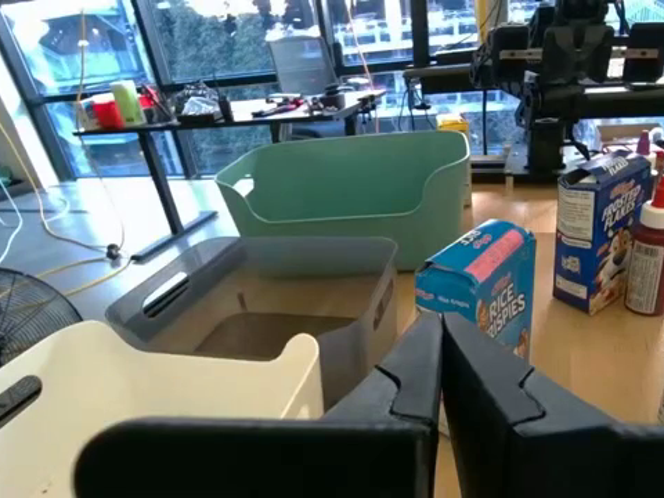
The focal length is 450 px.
Were the photo reflected across its horizontal midline, where would the blue cereal box at [605, 187] end up, left or right? Format: JSON
Answer: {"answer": "right"}
Suppose the blue cereal box at [605, 187] and a cup placed at the exact middle of the image trade positions. Which way does the blue cereal box at [605, 187] travel, left or right? Format: JSON
Answer: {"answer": "left"}
